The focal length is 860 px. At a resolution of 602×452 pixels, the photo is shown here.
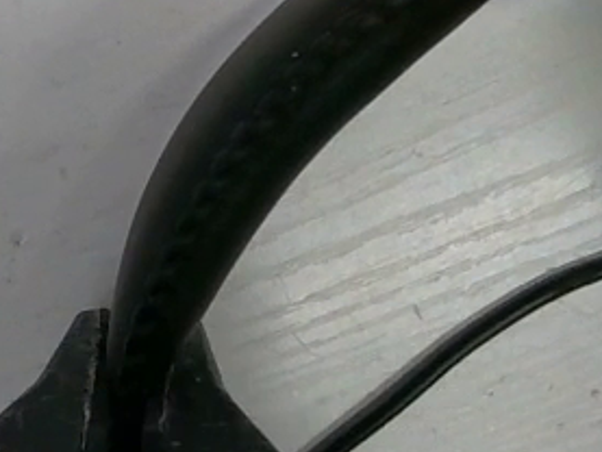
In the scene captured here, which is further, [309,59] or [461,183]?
[461,183]

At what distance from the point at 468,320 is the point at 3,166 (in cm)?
8.5

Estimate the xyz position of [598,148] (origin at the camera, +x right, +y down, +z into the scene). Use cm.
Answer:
(5.0, -1.3, 15.3)

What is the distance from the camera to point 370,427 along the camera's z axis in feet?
0.522

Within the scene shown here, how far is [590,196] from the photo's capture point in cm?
15.4

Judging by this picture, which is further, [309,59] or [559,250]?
[559,250]

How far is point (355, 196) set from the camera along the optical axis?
14.8 centimetres

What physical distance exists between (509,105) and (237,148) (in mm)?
69

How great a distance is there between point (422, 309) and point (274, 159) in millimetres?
68

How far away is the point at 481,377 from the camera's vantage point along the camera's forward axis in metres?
0.160

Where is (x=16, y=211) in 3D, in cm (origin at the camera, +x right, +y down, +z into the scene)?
(-4.8, -0.2, 14.0)

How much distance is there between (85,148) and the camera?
139 millimetres

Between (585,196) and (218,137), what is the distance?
0.083 m

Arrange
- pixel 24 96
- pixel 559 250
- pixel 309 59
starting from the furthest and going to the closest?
1. pixel 559 250
2. pixel 24 96
3. pixel 309 59

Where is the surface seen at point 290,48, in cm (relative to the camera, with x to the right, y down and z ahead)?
(-0.1, -1.9, 9.3)

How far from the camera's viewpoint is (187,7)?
0.137 meters

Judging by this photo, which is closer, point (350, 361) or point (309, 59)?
point (309, 59)

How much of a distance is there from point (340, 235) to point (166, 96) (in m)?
0.038

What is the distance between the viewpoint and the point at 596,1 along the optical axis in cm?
14.6

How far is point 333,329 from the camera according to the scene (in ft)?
0.503

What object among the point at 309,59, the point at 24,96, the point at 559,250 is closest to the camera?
the point at 309,59

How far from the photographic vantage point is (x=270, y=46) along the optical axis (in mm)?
96
